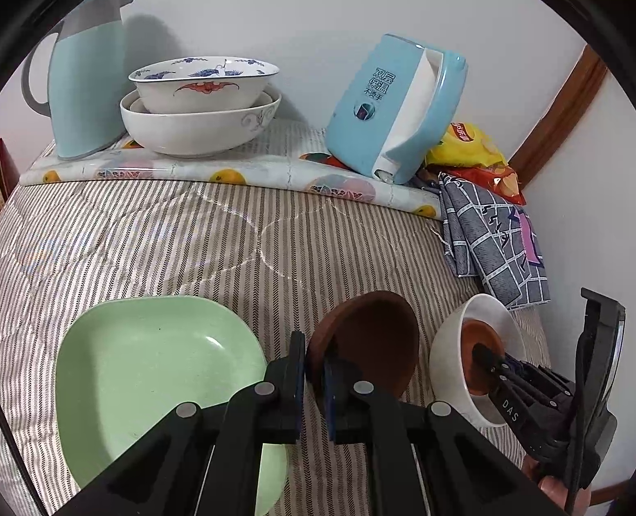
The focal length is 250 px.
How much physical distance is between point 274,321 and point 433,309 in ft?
0.55

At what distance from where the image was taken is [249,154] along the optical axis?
0.898 ft

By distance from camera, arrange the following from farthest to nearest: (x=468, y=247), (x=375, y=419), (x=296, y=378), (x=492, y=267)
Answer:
(x=468, y=247), (x=492, y=267), (x=296, y=378), (x=375, y=419)

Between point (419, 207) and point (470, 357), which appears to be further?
point (419, 207)

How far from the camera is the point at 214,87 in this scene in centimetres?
17.7

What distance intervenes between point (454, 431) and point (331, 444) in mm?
128

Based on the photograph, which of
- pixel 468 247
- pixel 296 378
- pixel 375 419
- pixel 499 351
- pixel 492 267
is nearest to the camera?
pixel 375 419

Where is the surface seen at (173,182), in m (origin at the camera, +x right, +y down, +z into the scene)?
(-0.151, -0.082, 0.227)

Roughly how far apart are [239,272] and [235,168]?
0.364 ft

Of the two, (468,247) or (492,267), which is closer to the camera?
(492,267)

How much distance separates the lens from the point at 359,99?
260 millimetres

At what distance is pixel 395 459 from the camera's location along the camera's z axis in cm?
4.5

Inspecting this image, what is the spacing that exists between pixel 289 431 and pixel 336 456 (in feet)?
0.40

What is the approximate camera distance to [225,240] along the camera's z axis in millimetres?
211

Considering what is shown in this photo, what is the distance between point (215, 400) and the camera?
128 mm

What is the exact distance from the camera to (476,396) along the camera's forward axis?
0.17 metres

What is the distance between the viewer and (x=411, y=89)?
0.22 metres

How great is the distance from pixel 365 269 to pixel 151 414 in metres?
0.22

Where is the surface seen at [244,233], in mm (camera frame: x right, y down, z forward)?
(-66, -23, 221)

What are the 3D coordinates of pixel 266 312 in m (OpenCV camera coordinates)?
(-0.040, 0.041, 0.187)

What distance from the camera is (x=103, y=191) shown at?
19.2 cm

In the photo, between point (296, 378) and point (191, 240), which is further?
point (191, 240)

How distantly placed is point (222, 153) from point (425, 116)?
0.725ft
